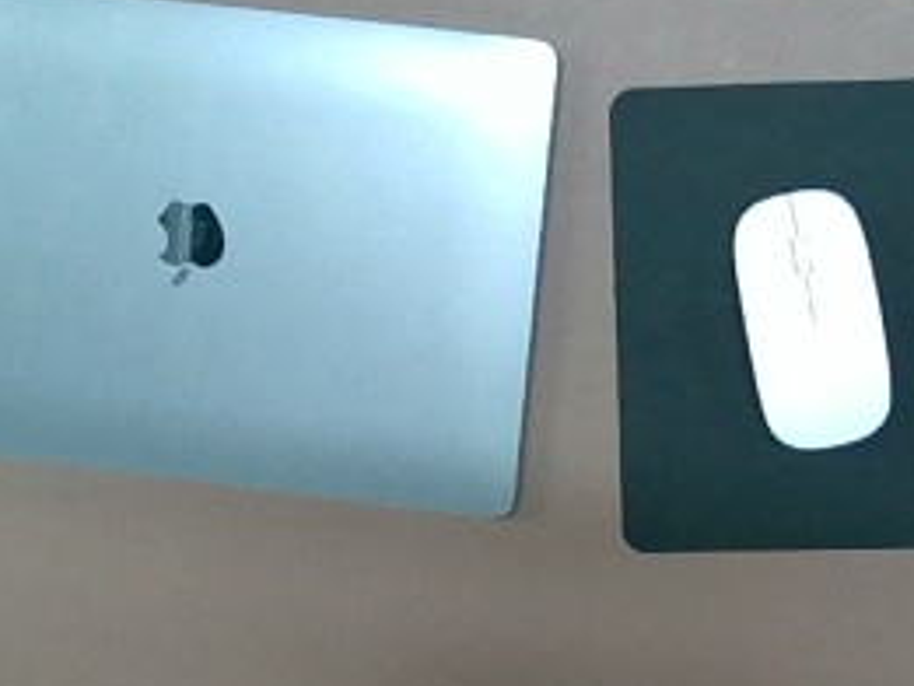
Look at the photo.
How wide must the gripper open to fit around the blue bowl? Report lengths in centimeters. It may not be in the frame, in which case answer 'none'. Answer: none
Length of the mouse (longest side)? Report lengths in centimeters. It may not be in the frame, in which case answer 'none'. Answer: Around 11.2 cm long.
